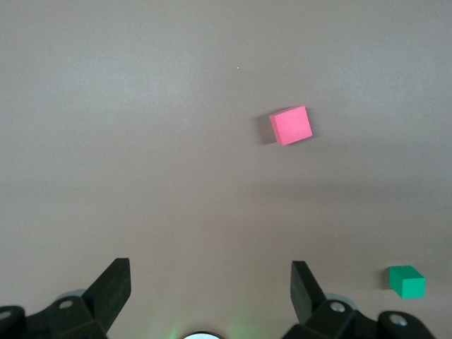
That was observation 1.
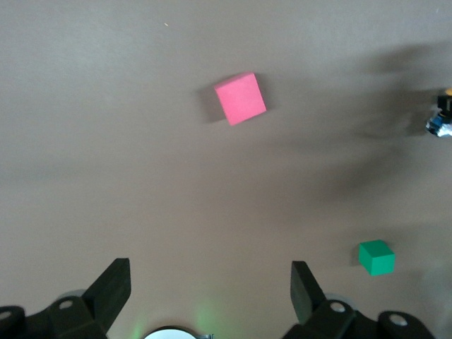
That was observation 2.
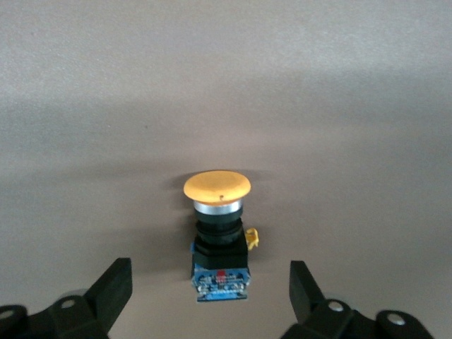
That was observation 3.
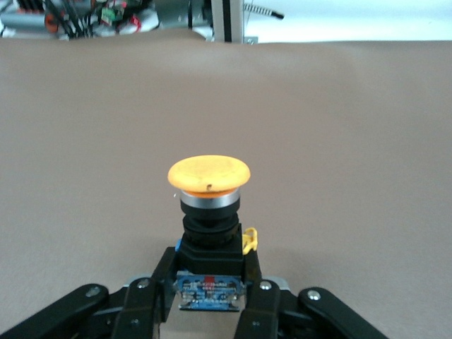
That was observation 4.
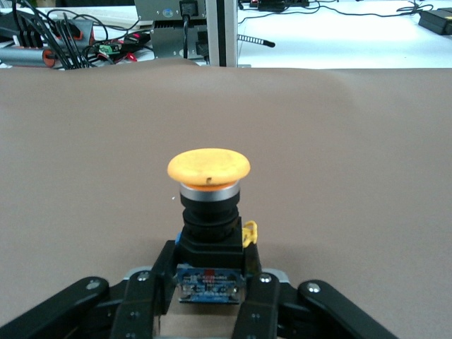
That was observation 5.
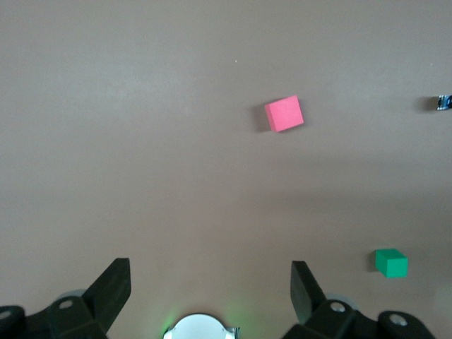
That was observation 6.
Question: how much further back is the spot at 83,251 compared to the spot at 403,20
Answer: 3.8in

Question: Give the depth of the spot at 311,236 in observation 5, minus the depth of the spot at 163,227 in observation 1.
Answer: -17.3in

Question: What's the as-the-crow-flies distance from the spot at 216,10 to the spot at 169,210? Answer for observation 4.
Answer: 11.7in

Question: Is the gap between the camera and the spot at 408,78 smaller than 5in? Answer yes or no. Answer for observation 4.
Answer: No

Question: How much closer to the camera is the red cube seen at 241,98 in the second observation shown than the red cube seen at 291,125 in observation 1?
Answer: 4.3in

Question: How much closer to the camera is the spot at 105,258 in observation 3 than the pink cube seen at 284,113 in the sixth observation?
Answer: 14.9in

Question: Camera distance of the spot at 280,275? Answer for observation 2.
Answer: 24.2in

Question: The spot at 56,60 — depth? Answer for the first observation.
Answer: 21.4in

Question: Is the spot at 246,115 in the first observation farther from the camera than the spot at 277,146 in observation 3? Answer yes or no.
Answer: Yes

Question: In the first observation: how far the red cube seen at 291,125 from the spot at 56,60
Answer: 19.0in

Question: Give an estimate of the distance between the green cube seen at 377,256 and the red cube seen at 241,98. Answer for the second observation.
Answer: 17.2in

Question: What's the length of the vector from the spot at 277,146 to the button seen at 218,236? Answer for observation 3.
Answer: 2.6in

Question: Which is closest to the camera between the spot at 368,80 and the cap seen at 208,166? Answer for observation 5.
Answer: The cap seen at 208,166

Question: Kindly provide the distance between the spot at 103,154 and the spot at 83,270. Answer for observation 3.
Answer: 3.3in

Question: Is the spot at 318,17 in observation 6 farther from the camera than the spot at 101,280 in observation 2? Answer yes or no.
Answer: Yes

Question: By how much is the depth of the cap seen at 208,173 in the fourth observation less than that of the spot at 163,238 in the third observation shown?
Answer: 2.5in

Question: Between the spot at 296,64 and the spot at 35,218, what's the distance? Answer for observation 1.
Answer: 26.2in

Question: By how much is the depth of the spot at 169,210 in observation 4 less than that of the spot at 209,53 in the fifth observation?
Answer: 7.2in

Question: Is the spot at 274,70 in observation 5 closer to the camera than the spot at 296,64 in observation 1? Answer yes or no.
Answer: Yes

